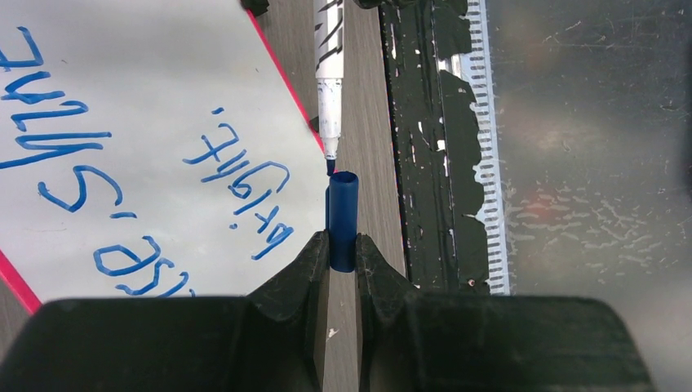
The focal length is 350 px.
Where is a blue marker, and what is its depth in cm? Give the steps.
Position in the image: (342, 211)
Opposite edges: (340, 271), (344, 171)
Size in the image = sqrt((344 - 340)^2 + (271 - 171)^2) = 100 px
True size ≈ 4.1 cm
Distance = focal length * true size / size in the image = 350 * 4.1 / 100 = 14.3 cm
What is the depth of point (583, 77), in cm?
44.4
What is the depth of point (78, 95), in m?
0.222
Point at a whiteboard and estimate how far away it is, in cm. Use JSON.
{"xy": [164, 183], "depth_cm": 24.8}
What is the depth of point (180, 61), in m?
0.287
